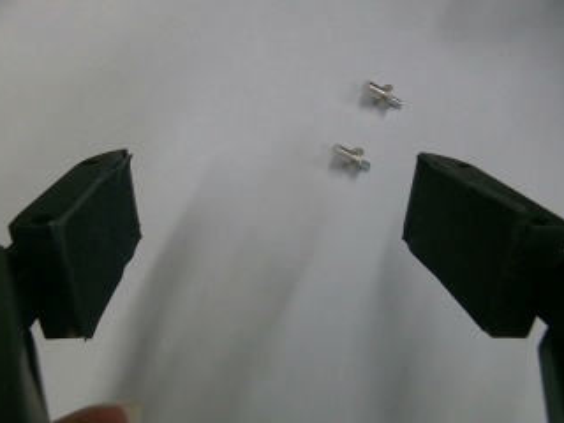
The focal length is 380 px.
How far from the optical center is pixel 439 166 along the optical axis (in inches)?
3.99

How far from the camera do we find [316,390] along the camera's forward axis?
0.396ft

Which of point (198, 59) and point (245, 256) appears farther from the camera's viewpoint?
point (198, 59)

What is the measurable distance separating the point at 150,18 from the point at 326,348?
0.482ft

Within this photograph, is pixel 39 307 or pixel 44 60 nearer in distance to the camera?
pixel 39 307

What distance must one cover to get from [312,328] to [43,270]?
0.278 feet

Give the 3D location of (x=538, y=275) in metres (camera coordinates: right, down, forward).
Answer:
(0.051, 0.013, 0.081)

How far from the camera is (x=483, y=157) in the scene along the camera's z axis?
16.1 centimetres

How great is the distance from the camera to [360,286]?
0.134m

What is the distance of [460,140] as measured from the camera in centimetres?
16.1

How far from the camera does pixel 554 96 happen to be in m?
0.180

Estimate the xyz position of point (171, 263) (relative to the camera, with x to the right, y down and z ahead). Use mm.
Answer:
(-37, 17, 125)

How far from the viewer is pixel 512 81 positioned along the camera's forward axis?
17.8 cm

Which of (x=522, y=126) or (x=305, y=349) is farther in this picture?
(x=522, y=126)

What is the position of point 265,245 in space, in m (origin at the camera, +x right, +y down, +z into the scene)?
(-0.006, 0.012, 0.132)

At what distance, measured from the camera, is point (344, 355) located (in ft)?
0.413

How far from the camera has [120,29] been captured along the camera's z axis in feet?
0.497

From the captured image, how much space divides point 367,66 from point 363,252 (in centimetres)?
8.2

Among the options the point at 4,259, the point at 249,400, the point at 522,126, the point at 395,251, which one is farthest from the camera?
the point at 522,126

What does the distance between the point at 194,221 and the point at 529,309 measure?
3.78 inches

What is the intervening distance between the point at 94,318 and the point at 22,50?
0.406 ft

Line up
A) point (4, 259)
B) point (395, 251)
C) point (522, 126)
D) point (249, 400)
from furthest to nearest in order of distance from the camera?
point (522, 126)
point (395, 251)
point (249, 400)
point (4, 259)

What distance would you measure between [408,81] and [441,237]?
0.092 m
